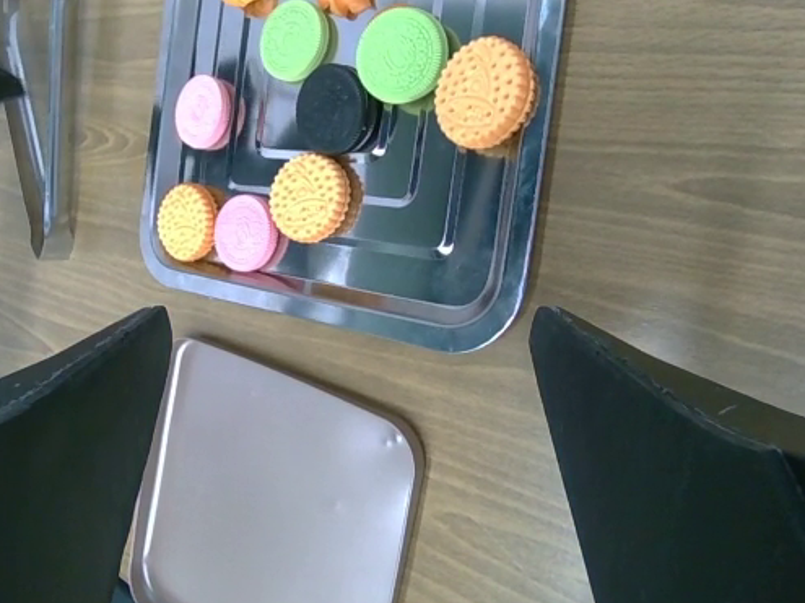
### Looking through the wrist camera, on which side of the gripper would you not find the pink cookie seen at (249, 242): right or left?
Right.

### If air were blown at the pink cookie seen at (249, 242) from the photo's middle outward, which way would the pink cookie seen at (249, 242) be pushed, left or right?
Left.

